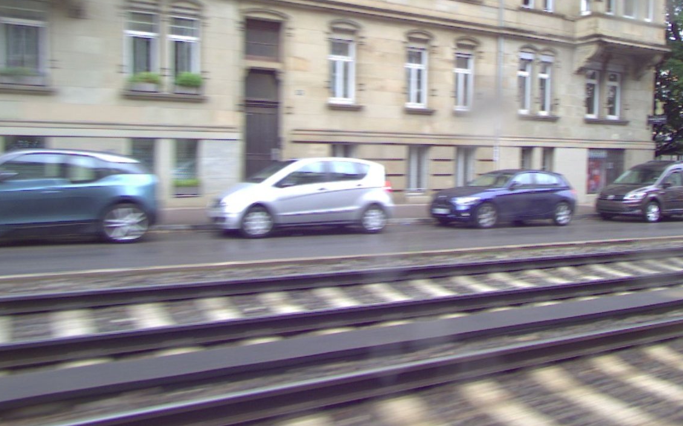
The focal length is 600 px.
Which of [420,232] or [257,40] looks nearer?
[420,232]

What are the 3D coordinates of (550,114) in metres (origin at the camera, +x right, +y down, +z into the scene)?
(7.63, -3.43, 21.07)

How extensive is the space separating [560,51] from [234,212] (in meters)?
15.2

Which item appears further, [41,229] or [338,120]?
[338,120]

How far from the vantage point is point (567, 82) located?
2150cm

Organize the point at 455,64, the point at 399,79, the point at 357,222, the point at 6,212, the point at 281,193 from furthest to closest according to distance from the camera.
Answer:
1. the point at 455,64
2. the point at 399,79
3. the point at 357,222
4. the point at 281,193
5. the point at 6,212

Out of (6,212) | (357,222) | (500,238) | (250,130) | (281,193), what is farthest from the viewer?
(250,130)

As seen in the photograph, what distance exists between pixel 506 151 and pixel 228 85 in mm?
9895

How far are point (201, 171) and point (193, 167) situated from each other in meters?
0.53

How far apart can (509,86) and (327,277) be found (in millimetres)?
15175

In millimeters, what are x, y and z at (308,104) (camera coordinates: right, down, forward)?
(-930, -2976, 16874)

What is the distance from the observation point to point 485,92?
779 inches

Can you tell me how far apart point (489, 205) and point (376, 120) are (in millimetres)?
5129

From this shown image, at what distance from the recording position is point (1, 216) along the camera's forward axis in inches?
381

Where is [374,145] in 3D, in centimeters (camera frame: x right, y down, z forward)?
(102, -196, 1794)

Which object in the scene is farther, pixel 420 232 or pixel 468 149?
pixel 468 149

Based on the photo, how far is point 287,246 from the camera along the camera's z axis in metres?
9.89

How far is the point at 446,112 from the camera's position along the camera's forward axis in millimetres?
19161

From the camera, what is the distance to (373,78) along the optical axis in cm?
1779

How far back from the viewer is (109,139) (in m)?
14.5

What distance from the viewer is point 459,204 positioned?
46.1ft

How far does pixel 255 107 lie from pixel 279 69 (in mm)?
1215

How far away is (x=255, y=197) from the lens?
37.8ft
